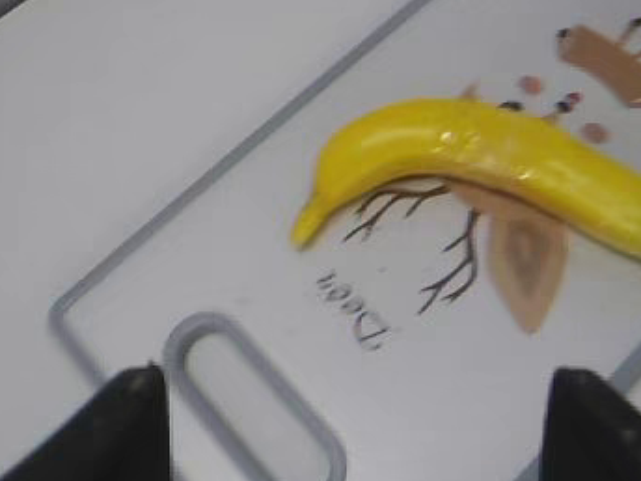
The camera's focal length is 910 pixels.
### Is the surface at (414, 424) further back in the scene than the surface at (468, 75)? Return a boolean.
False

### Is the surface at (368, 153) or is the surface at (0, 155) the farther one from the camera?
The surface at (0, 155)

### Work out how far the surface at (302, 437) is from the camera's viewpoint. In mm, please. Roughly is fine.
About 415 mm

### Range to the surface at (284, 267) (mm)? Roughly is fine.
About 451 mm

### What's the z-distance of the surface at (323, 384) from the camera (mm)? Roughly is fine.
About 423 mm

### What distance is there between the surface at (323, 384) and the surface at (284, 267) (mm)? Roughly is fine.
About 63 mm

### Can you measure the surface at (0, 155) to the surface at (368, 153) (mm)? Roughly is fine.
About 218 mm

